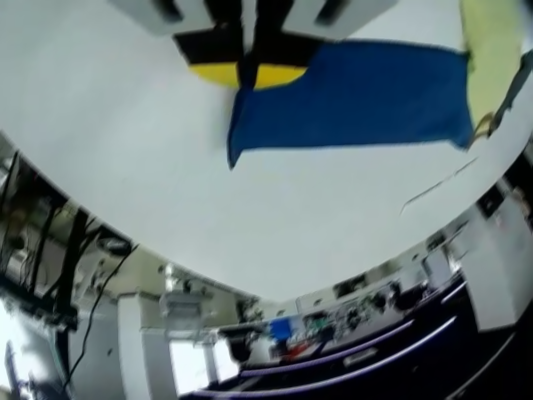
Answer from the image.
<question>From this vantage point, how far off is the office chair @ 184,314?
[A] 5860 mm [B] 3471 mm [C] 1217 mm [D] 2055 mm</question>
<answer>D</answer>
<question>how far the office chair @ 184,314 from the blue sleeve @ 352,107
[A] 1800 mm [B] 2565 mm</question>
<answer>B</answer>
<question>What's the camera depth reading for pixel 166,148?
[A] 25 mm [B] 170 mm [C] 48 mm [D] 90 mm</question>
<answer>B</answer>
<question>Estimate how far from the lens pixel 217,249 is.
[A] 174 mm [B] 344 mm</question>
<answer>B</answer>
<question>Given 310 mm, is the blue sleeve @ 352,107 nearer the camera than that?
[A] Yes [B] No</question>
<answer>A</answer>
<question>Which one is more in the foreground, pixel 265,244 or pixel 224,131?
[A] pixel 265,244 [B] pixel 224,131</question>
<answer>B</answer>
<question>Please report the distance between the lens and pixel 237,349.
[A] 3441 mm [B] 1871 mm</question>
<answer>A</answer>
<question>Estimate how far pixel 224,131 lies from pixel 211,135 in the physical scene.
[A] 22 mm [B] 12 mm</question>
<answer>B</answer>
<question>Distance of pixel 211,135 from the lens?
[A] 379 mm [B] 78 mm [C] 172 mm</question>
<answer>C</answer>
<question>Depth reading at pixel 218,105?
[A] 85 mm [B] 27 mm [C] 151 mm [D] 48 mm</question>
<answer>C</answer>
